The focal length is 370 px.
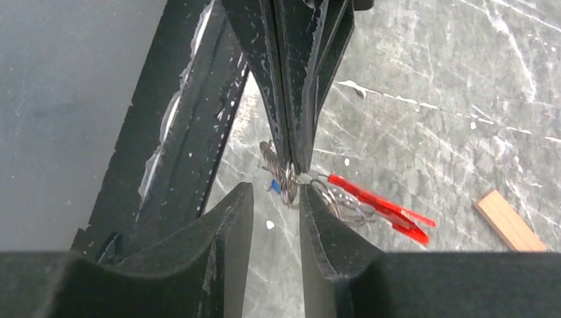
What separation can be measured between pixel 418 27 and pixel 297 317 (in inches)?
13.60

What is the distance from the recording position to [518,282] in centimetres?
3.2

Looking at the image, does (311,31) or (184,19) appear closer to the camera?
(311,31)

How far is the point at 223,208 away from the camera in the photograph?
0.12m

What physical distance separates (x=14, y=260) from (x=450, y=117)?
428 mm

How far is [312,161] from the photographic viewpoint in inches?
16.08

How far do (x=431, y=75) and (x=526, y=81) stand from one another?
10.3 cm

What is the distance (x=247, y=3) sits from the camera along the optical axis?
5.06 inches

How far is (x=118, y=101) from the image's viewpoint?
43.1 cm

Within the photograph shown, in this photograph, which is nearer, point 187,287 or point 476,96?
point 187,287

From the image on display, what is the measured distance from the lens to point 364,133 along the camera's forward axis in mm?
408

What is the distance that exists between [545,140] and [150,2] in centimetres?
47.6

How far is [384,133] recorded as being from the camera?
1.332 ft

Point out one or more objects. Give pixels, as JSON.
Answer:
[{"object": "red clip", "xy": [376, 204]}, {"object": "small blue tag", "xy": [274, 187]}]

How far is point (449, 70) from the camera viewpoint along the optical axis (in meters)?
0.41

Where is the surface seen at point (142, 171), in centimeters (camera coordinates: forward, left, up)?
(41.7, 15.3, -1.3)

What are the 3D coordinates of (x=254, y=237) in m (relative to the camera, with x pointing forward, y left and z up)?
(0.403, 0.028, -0.083)
